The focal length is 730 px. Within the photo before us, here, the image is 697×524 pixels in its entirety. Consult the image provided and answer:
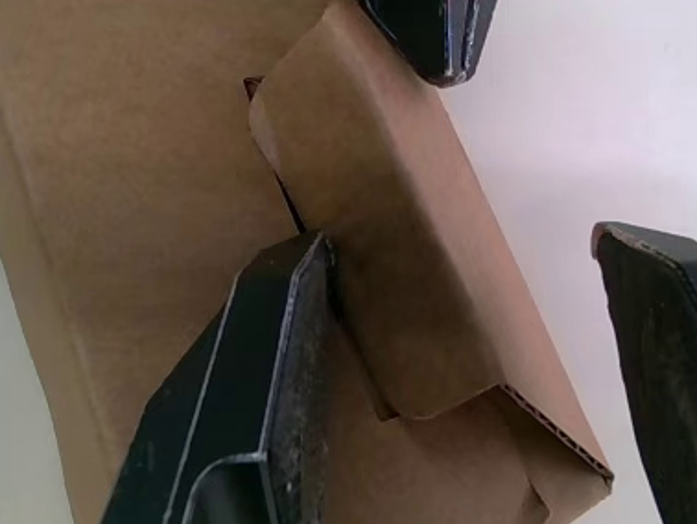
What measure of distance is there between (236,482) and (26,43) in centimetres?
7.1

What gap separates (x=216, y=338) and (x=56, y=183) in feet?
0.127

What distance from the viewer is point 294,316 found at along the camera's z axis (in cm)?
7.6

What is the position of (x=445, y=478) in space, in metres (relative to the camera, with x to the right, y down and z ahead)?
(0.013, 0.029, 0.096)

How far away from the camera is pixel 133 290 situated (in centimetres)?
9.4

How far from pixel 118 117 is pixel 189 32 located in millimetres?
19

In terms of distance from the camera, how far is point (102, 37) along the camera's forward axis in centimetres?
10.4

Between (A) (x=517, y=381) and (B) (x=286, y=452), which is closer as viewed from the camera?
(B) (x=286, y=452)

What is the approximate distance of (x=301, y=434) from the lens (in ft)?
0.242

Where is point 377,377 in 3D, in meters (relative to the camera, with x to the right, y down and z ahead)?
(0.004, 0.016, 0.098)

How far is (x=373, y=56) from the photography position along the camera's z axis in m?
0.103

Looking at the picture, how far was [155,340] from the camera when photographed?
92mm

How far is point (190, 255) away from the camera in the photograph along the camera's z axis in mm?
98

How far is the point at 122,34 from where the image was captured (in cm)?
10.5

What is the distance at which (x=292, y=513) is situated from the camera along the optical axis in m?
0.069

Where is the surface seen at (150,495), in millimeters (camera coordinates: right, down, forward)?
(-16, 19, 59)

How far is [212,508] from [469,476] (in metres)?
0.047

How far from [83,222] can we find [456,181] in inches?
2.14

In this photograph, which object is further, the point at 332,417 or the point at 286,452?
the point at 332,417

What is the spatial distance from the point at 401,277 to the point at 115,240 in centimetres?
3.8
